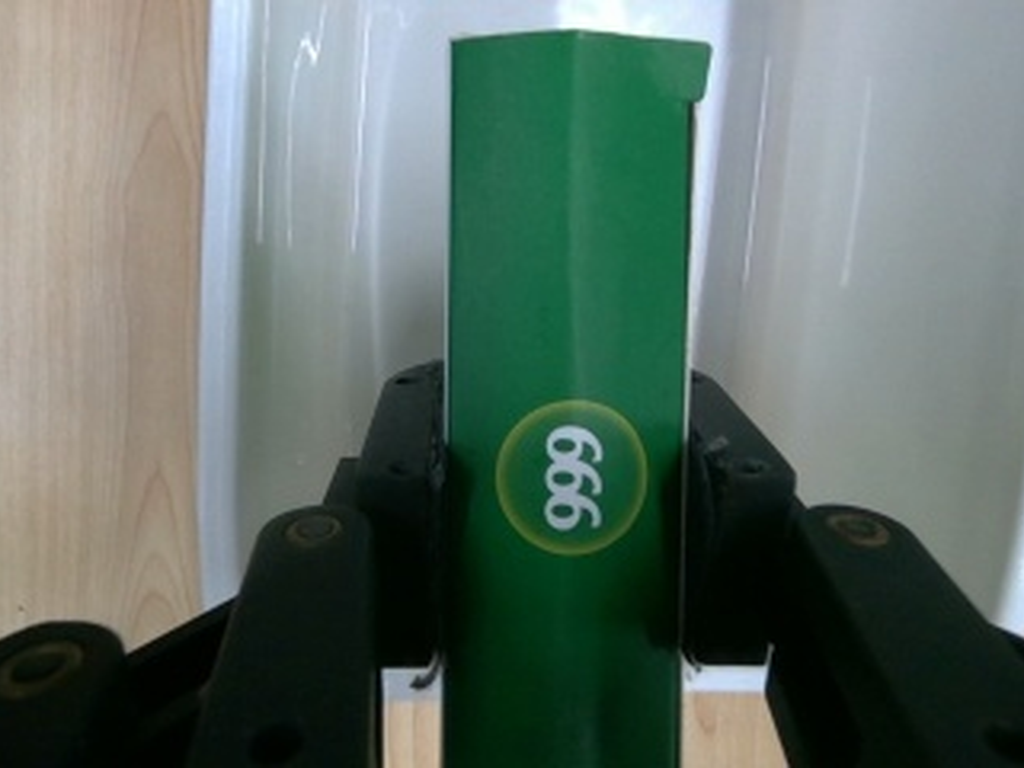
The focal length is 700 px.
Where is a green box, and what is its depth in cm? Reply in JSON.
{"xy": [571, 100], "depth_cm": 7.9}
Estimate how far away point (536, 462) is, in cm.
8.2
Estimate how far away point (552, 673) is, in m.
0.08
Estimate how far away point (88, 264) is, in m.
0.24
